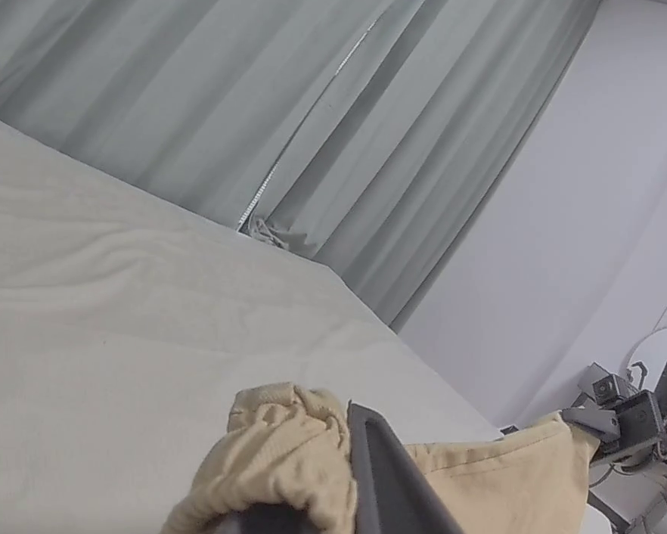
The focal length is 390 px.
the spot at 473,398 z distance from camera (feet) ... 7.2
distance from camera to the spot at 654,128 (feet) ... 5.9
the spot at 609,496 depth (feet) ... 6.6
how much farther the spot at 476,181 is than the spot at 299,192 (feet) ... 1.9
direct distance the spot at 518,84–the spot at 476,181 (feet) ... 1.9
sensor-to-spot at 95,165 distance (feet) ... 3.2
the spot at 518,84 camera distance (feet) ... 6.0
